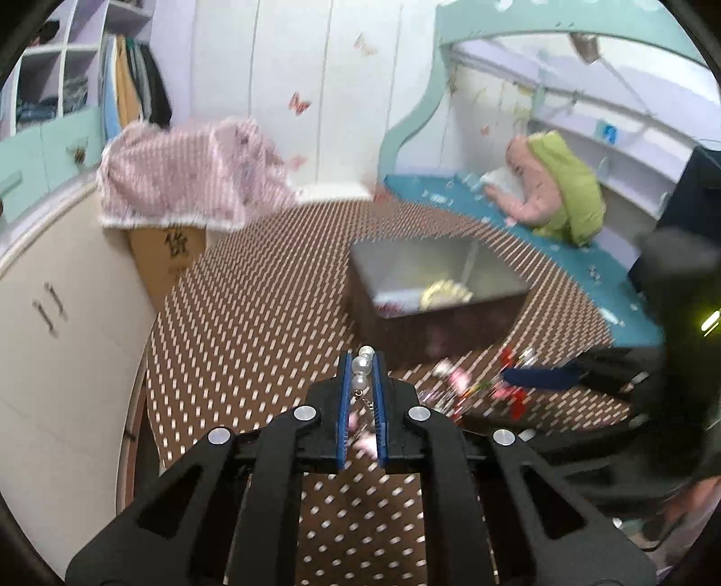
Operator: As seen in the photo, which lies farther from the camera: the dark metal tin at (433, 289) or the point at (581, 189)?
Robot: The point at (581, 189)
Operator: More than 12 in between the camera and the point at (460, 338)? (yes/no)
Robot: No
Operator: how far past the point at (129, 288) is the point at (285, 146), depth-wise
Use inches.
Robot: 22.5 in
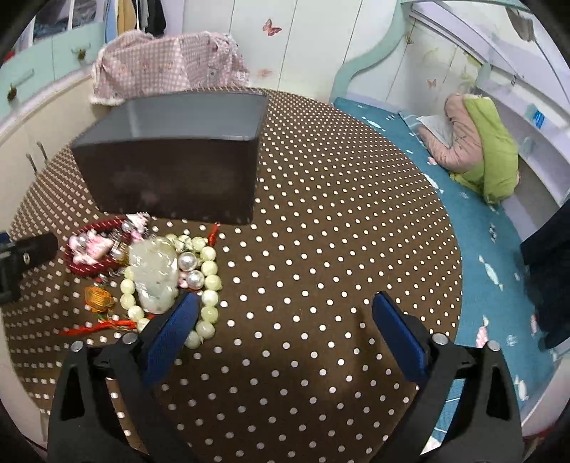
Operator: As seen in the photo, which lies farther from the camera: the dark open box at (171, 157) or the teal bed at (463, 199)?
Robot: The teal bed
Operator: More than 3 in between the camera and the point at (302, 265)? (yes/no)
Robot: Yes
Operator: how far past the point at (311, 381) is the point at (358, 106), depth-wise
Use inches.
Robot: 46.4 in
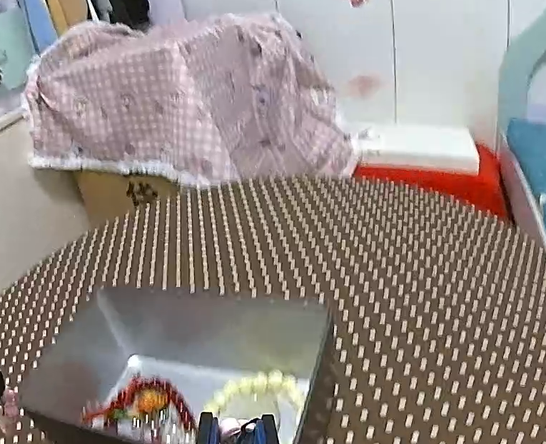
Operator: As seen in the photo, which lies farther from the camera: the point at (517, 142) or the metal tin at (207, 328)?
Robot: The point at (517, 142)
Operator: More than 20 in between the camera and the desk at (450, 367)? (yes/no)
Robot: No
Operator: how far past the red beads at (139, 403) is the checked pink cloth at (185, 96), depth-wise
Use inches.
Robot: 26.6 in
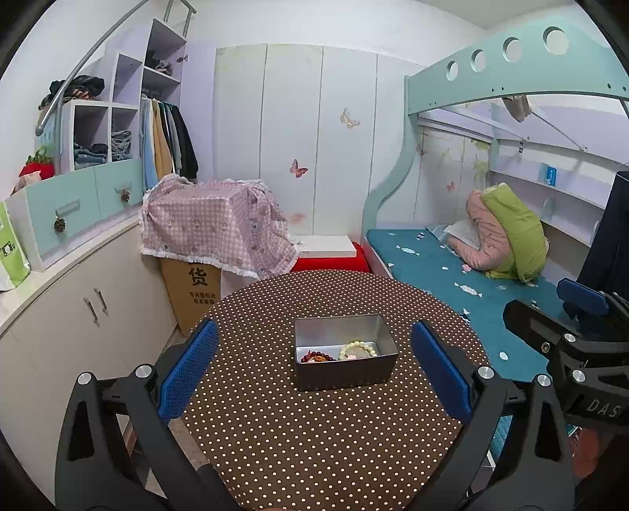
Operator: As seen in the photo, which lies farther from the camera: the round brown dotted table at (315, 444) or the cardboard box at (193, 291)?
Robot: The cardboard box
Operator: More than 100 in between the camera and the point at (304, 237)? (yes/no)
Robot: No
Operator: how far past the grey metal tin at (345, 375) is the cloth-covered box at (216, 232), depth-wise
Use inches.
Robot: 28.0 in
